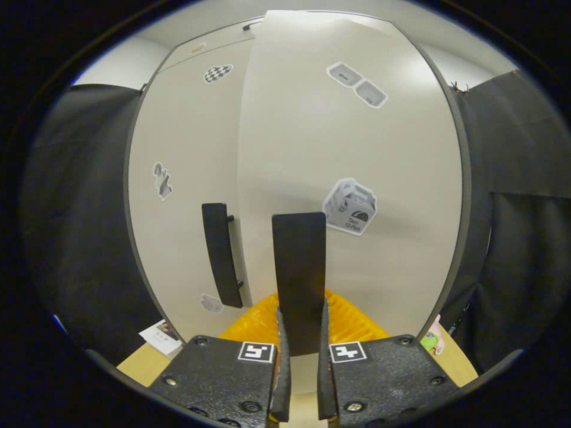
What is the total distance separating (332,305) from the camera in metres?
0.115

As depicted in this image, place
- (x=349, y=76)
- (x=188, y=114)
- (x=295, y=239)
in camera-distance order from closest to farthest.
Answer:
(x=295, y=239)
(x=349, y=76)
(x=188, y=114)

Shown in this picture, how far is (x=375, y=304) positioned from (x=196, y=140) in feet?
1.091

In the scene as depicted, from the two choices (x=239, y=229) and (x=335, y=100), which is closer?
(x=335, y=100)

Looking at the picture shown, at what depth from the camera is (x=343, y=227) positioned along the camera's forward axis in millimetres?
187

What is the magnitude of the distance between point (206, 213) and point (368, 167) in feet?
0.576

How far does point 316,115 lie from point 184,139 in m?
0.176

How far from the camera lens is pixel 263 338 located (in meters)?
0.078

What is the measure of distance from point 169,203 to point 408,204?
0.983 feet

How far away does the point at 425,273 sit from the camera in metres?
0.187

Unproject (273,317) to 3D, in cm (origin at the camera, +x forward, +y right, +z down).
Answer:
(10.4, -0.9, 7.3)

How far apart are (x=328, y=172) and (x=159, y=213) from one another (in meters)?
0.238

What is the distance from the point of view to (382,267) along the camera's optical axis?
0.190m

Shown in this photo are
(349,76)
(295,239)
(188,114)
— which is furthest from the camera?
(188,114)

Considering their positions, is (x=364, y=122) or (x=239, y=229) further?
(x=239, y=229)

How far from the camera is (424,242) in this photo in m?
0.181

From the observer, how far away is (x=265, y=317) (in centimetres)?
10.3

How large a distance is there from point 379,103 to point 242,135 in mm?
155

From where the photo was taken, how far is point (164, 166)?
22.4cm

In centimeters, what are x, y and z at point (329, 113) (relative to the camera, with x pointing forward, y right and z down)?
(16.9, 4.3, -11.9)

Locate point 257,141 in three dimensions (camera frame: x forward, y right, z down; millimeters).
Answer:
(180, -30, -83)

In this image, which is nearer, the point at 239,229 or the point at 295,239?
the point at 295,239

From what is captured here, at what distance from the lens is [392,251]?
18.5cm
